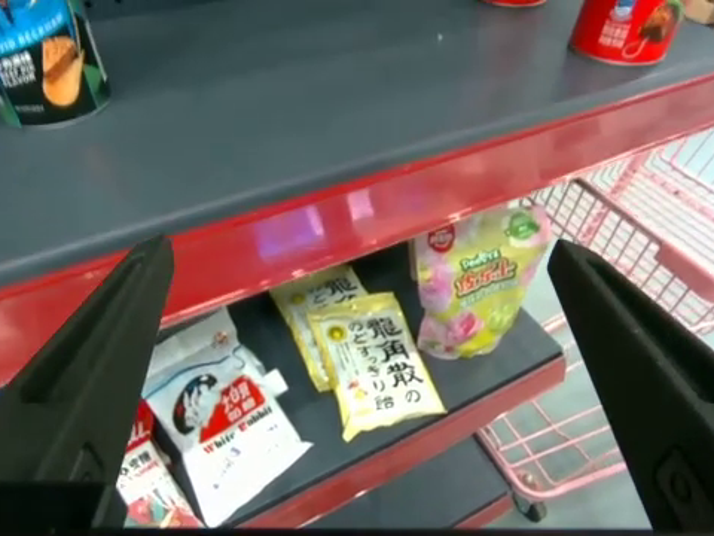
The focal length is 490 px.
farther target (the spot at (92, 213), the spot at (210, 119)): The spot at (210, 119)
farther target (the spot at (478, 305), the spot at (713, 506)): The spot at (478, 305)
farther target (the spot at (408, 160), the spot at (200, 87)): The spot at (200, 87)
the spot at (27, 133) camera range: 0.279 metres
range the spot at (200, 87) to the spot at (27, 133): 0.108 metres
Distance (the spot at (210, 119), the spot at (92, 213)): 0.096 metres
spatial distance the spot at (478, 305) to the spot at (713, 506): 0.554 metres
